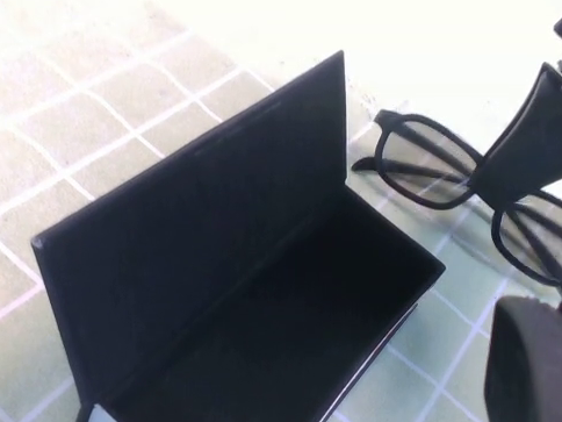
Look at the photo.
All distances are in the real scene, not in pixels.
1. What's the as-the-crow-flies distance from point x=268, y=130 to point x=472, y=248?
About 19.5 centimeters
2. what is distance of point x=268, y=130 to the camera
About 28.1 centimeters
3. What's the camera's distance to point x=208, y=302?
About 29.6 centimeters
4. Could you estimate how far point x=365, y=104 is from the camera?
About 48.1 centimeters
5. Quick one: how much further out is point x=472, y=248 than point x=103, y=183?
About 7.4 centimeters
